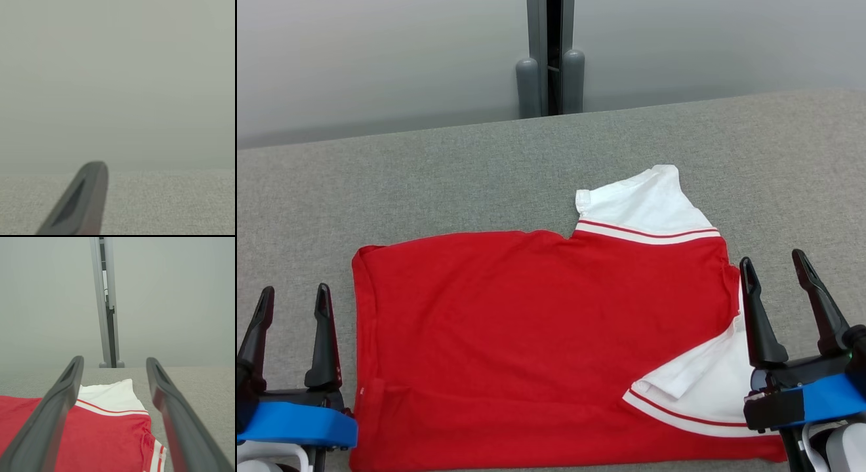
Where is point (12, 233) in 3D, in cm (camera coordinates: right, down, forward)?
(-8.6, 9.8, 33.2)

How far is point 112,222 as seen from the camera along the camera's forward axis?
13.26 inches

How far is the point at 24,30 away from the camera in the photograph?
2.178 ft

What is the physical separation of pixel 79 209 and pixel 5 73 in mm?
637

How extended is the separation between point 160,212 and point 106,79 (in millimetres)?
377

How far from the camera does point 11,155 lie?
74.7 centimetres

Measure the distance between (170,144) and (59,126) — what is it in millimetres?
206

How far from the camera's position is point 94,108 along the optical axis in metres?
0.707

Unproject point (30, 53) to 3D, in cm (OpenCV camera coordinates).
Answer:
(-14.0, -10.4, 67.7)

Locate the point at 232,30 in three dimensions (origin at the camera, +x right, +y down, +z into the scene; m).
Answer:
(0.197, -0.150, 0.641)

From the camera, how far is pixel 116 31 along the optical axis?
65.6cm

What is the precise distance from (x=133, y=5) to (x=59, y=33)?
132 millimetres

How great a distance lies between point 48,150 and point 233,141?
35.2cm

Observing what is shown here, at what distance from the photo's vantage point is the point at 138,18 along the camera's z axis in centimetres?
64.5

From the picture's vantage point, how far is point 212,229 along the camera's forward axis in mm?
311

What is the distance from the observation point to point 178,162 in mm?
735

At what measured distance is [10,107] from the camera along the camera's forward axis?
2.339 ft

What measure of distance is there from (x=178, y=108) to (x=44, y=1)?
0.284m
